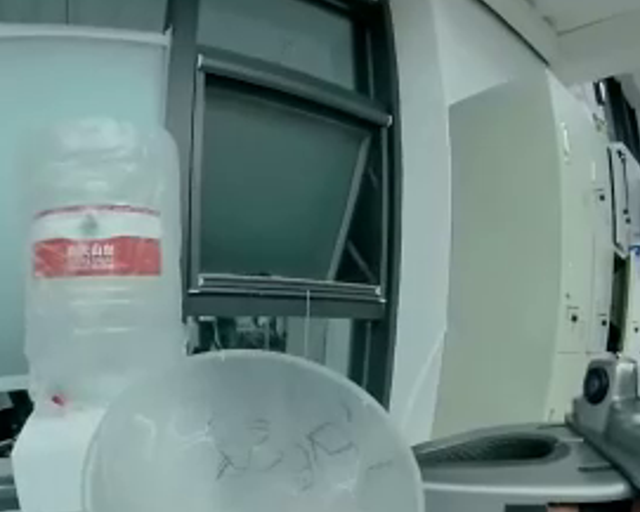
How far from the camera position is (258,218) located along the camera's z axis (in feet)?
4.777

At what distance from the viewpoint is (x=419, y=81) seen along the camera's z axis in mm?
1615

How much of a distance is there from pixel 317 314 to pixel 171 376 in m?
1.298

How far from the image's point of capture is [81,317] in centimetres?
41.5

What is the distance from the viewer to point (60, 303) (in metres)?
0.408

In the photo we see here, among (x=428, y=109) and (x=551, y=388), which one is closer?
(x=551, y=388)

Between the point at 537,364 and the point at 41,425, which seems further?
the point at 537,364

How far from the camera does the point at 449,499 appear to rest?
11.0cm

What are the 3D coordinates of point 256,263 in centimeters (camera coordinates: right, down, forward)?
(-25.2, 2.3, 144.4)

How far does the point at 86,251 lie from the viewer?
1.418 feet

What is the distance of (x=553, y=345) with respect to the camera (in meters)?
0.997

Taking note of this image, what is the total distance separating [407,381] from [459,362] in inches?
10.25

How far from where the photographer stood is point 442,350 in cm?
131.9

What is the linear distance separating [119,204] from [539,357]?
115.9 centimetres

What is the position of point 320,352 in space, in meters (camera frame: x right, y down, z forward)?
(0.010, 0.526, 1.940)

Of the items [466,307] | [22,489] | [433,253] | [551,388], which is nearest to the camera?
[22,489]

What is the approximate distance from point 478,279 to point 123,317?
45.50 inches

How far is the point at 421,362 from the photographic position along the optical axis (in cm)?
138.2

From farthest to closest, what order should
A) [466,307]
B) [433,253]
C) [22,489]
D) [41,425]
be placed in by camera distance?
[433,253] → [466,307] → [41,425] → [22,489]

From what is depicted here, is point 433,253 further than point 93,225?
Yes

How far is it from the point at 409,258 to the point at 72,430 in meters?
1.390

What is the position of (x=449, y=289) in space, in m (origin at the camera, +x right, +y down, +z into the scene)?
(0.484, 0.106, 1.352)

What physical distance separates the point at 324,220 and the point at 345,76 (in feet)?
2.468
